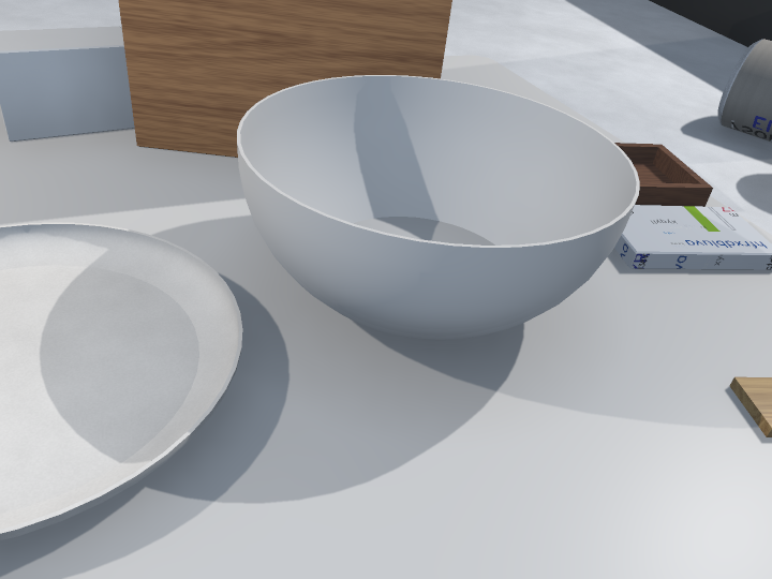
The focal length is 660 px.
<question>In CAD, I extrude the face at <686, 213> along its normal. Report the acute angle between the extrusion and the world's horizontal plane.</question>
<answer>90 degrees</answer>
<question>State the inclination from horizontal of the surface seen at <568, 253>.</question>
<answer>88 degrees</answer>
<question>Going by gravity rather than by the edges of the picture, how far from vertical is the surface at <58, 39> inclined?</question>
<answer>90 degrees</answer>
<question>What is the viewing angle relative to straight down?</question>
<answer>54 degrees</answer>
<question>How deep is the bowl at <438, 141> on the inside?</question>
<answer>6.2 centimeters</answer>
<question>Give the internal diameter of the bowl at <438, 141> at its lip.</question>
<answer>15.4 centimeters</answer>
